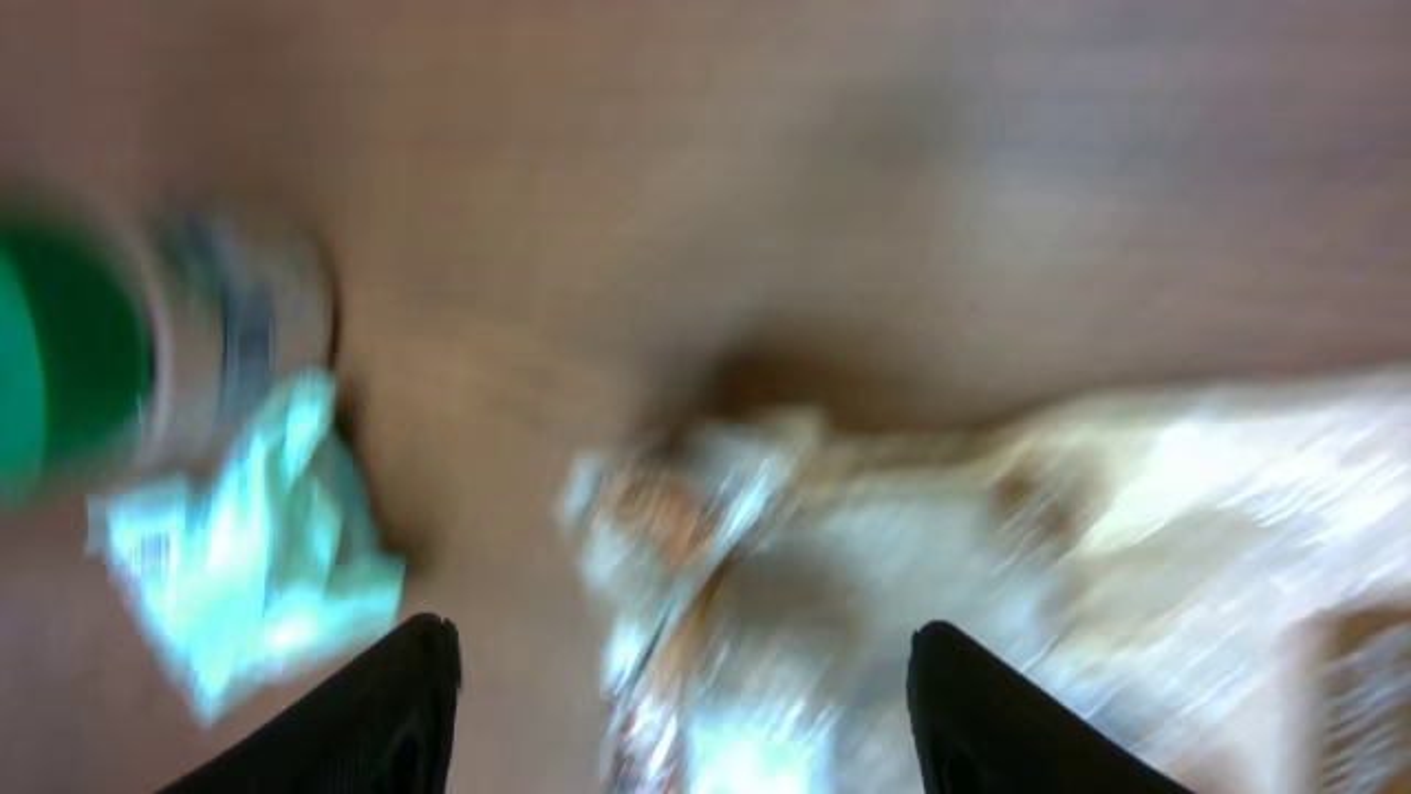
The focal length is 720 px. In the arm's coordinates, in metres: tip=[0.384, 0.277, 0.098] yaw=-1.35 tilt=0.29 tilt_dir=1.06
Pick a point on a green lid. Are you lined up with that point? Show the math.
Green lid: pixel (76, 340)
Where the gripper would land: (784, 441)
Error right in the image ≈ -0.140 m
Error up in the image ≈ 0.033 m
Image right, in the arm's axes = (cos(yaw), sin(yaw)) = (cos(-1.35), sin(-1.35)) = (0.219, -0.976)
Image up, in the arm's axes = (-sin(yaw), cos(yaw)) = (0.976, 0.219)
Move = error right × image right + error up × image up = -0.140 × (0.219, -0.976) + 0.033 × (0.976, 0.219) = (0.002, 0.144) m
Target = tip + move = (0.384, 0.277) + (0.002, 0.144) = (0.386, 0.421) m
Distance to move = √(0.002² + 0.144²) = 0.144 m
Lined up (within 0.02 m)? 0.144 ≥ 0.02, so no
